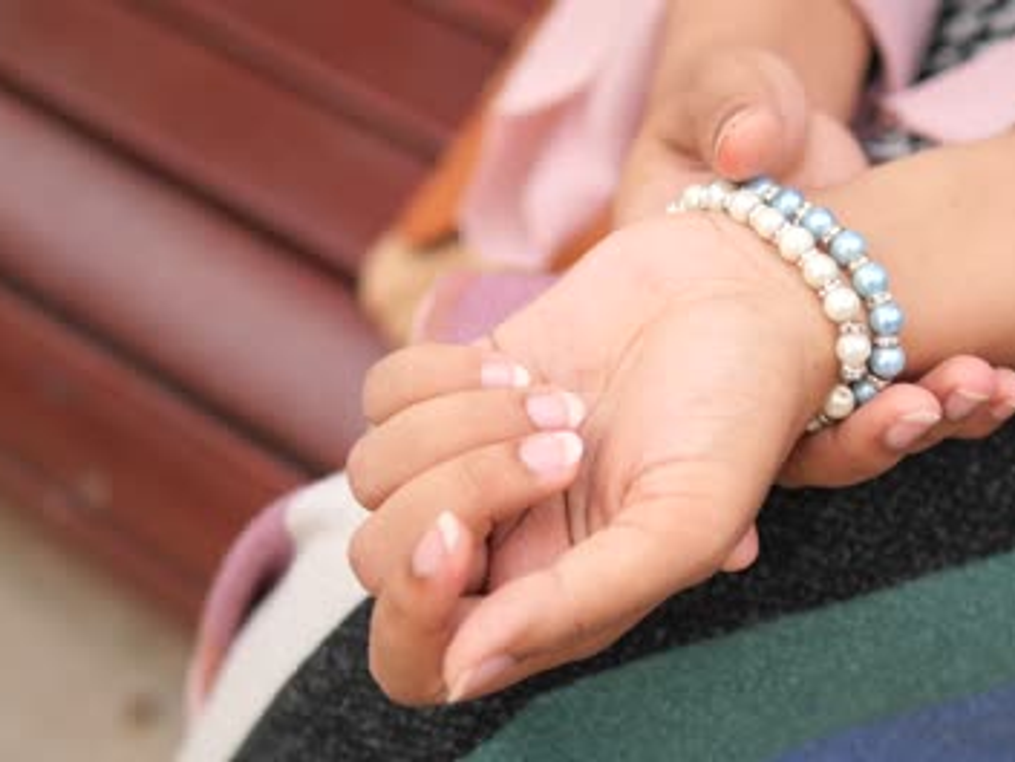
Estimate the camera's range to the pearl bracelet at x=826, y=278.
43.6cm

